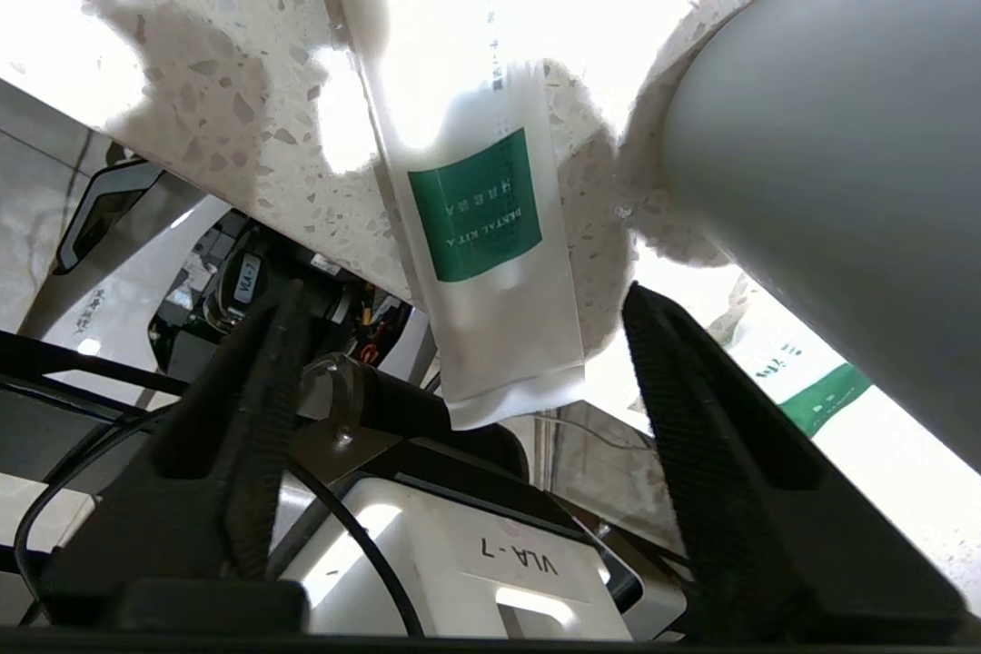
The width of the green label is 26 mm.
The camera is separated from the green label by 128 mm.
